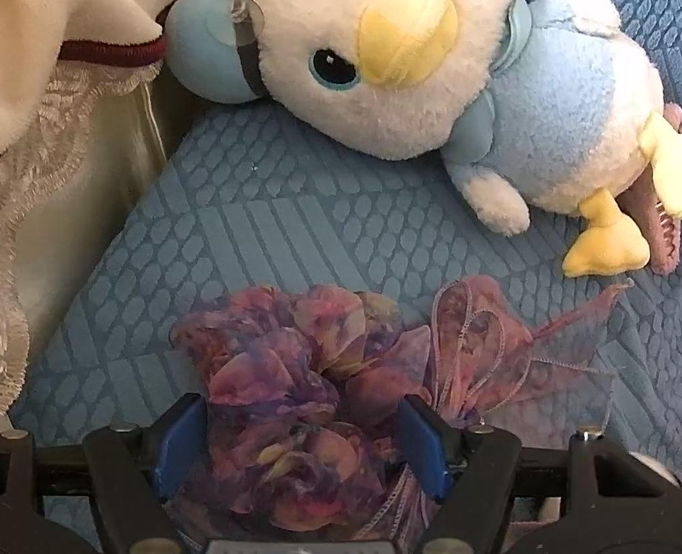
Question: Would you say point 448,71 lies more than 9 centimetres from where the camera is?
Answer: Yes

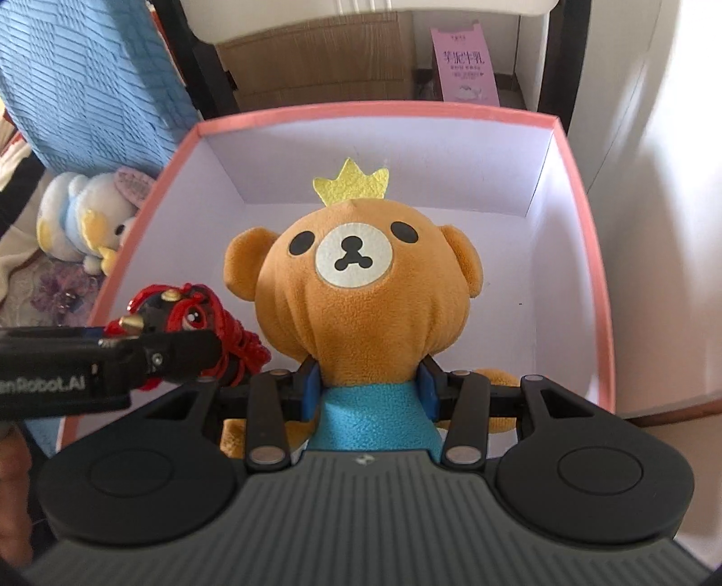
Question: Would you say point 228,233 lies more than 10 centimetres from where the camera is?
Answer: Yes

